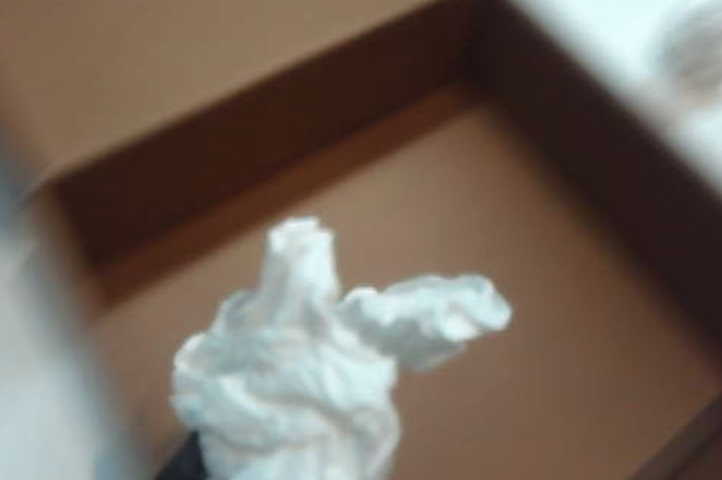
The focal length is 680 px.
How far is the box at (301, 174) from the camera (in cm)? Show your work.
Physical size ≈ 21.2 cm
Opposite edges: (75, 278), (561, 56)
Apparent size = √((561 − 75)² + (278 − 56)²) = 534 px
Depth = focal length × physical size ÷ apparent size = 680 × 21.2 ÷ 534 = 27.0 cm
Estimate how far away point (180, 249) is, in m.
0.274
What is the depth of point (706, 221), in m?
0.247
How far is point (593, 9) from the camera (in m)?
0.368
